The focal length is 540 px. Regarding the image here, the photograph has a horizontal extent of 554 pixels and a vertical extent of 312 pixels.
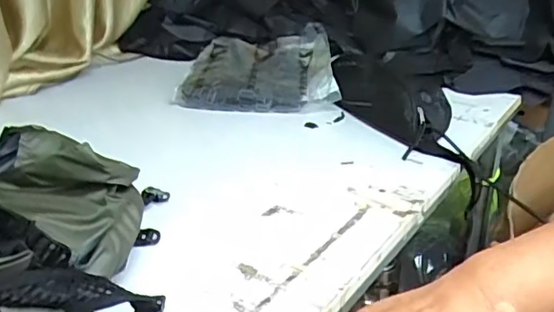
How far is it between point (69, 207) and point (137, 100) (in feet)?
1.911

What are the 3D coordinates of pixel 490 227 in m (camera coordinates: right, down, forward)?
(0.408, 0.136, 1.035)

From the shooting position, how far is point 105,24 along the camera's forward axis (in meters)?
1.109

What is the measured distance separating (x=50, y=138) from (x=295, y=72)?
20.43 inches

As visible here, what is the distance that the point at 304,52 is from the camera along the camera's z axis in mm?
1030

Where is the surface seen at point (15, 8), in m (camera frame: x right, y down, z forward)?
(-0.468, -0.264, 0.962)

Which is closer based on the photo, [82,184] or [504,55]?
[82,184]

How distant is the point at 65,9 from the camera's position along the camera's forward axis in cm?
99.5

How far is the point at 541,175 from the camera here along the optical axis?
45.90 inches

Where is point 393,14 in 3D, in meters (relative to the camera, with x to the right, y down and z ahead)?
(0.253, -0.307, 1.171)

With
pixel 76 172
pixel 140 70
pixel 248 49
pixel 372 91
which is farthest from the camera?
pixel 140 70

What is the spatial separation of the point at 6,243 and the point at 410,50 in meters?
0.939

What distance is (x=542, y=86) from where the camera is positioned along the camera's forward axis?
3.409 feet

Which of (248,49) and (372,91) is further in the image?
(248,49)

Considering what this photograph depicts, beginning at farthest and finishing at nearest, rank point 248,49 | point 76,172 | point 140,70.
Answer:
point 140,70 → point 248,49 → point 76,172

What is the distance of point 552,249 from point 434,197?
0.361m

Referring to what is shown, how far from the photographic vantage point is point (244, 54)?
0.977 metres

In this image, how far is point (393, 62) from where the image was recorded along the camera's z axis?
43.80 inches

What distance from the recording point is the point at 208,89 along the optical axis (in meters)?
0.918

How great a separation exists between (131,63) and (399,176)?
0.637 metres

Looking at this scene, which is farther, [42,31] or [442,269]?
[442,269]

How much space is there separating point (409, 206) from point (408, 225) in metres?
0.036

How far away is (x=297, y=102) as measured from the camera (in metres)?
0.914
